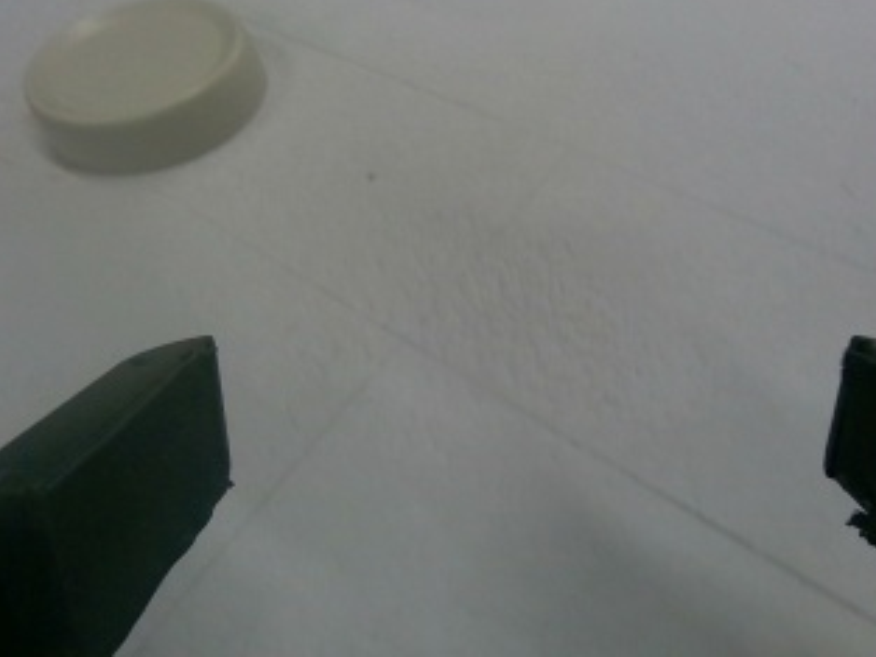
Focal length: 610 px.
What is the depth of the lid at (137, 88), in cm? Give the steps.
True size ≈ 7.7 cm
Edges: (45, 126), (253, 43)
Size in pixels = √((253 - 45)² + (126 - 43)²) = 224 px
Distance = focal length × true size / size in pixels = 610 × 7.7 / 224 = 21.0 cm
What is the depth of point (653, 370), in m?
0.163
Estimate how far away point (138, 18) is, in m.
0.237
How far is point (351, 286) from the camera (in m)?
0.184
